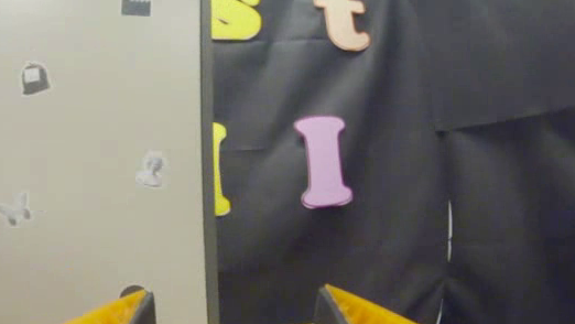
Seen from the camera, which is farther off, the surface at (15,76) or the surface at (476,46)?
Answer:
the surface at (476,46)
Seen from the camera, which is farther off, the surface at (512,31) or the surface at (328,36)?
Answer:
the surface at (328,36)
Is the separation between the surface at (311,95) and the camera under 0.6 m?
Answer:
nope
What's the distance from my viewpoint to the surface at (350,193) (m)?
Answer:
1.015 m
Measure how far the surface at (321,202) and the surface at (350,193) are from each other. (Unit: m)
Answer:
0.094 m
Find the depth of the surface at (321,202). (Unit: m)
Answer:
0.996 m
